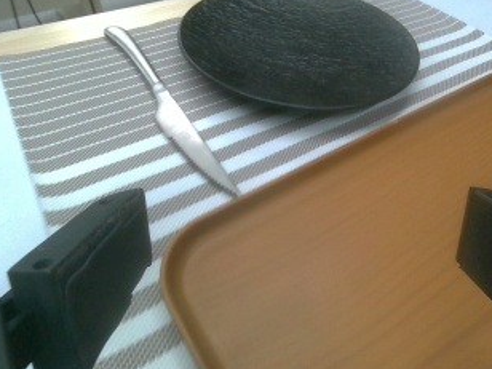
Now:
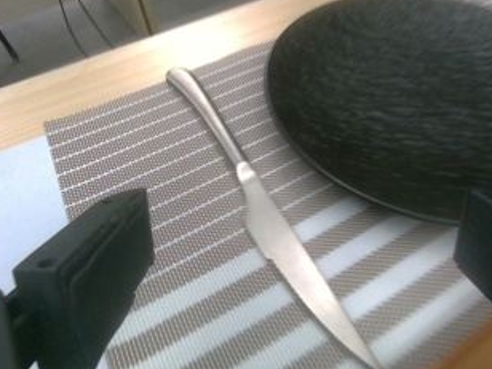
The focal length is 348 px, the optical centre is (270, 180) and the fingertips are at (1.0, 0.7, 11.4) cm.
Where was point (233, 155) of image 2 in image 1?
[152, 80]
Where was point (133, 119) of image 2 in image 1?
[74, 58]
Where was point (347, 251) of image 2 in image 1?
[231, 135]
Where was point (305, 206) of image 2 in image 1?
[204, 111]
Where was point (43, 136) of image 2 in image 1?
out of view
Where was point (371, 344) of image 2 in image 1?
[238, 184]
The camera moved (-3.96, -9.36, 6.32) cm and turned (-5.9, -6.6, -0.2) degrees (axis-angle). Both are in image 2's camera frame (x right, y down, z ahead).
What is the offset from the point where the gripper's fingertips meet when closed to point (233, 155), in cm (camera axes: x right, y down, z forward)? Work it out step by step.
Same point in image 1: (152, 80)
Lens distortion: small
Corrected for the turn = (152, 80) rotated by (5.9, 6.6, 0.2) degrees = (192, 43)
Parallax in y = 43 − 155 = -112 px
Pixels from centre = 43 − 180 = -137 px
Depth = (focal length × move down − pixels from centre × move ahead) ÷ parallax = (348 × (-9.36) − (-137) × 6.32) ÷ (-112) = (-3257.28 − (-865.84)) ÷ (-112) = -2391.44 ÷ (-112) = 21.4 cm
Right of the camera = (x − centre x) × depth ÷ focal length = (233 − 270) × 21.4 ÷ 348 = -2.3 cm
Down from the camera = (y − centre y) × depth ÷ focal length = (155 − 180) × 21.4 ÷ 348 = -1.5 cm
From the fingertips = (right, down, depth) − fingertips = (-2.3, -1.5, 21.4) − (1.0, 0.7, 11.4) = (-3.3, -2.2, 10.0) cm
If I closed now, would that point be between the fingertips? no
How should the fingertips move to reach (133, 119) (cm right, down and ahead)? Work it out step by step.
Same point in image 1: (74, 58)
Lens distortion: small
Corrected for the turn = (74, 58) rotated by (5.9, 6.6, 0.2) degrees = (118, 24)
Parallax in y = 24 − 119 = -95 px
Pixels from centre = 24 − 180 = -156 px
Depth = (focal length × move down − pixels from centre × move ahead) ÷ parallax = (348 × (-9.36) − (-156) × 6.32) ÷ (-95) = (-3257.28 − (-985.92)) ÷ (-95) = -2271.36 ÷ (-95) = 23.9 cm
Right of the camera = (x − centre x) × depth ÷ focal length = (133 − 270) × 23.9 ÷ 348 = -9.4 cm
Down from the camera = (y − centre y) × depth ÷ focal length = (119 − 180) × 23.9 ÷ 348 = -4.2 cm
From the fingertips = (right, down, depth) − fingertips = (-9.4, -4.2, 23.9) − (1.0, 0.7, 11.4) = (-10.4, -4.9, 12.5) cm
If I closed now, would that point be between the fingertips? no
